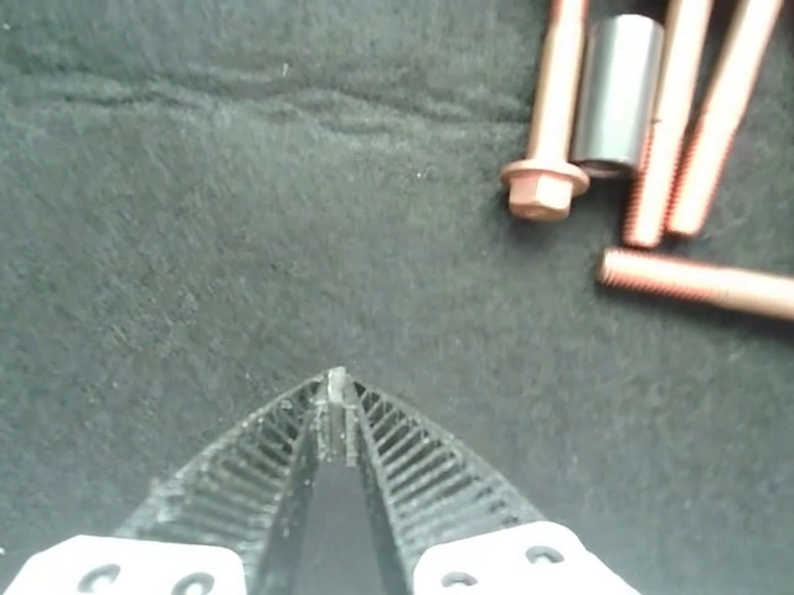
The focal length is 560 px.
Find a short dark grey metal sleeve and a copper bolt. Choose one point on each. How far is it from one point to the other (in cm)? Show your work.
Short dark grey metal sleeve: pixel (624, 44), depth: about 14.2 cm
Copper bolt: pixel (544, 182), depth: about 14.0 cm
Gap across the image: about 4.1 cm
Depth gap = 14.2 - 14.0 = 0.2 cm
Straight-line distance = sqrt(gap across the image^2 + depth gap^2) = sqrt(4.1^2 + 0.2^2) = 4.1 cm
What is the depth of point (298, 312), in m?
0.155
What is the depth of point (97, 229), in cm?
16.5
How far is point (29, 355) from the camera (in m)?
0.164
